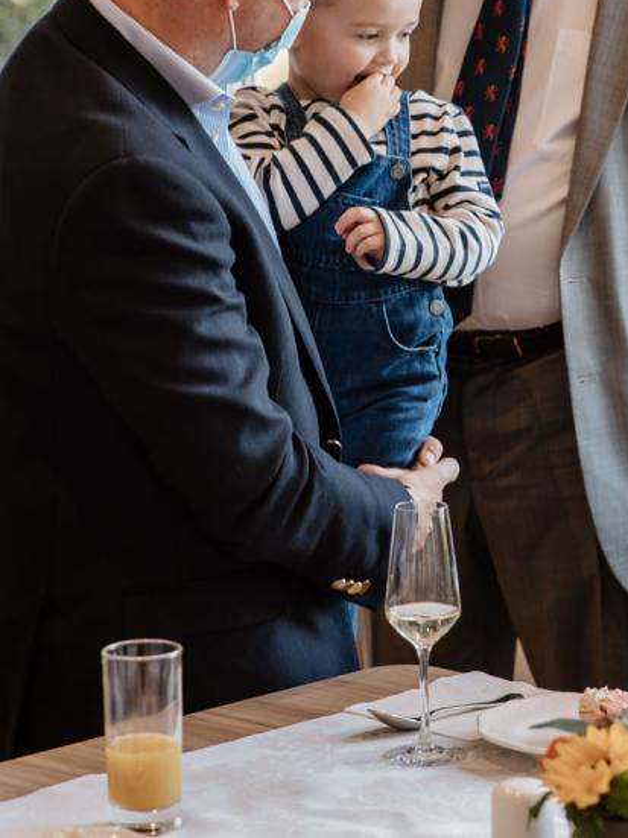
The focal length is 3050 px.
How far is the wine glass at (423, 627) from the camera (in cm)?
264.7
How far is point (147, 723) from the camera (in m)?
2.477
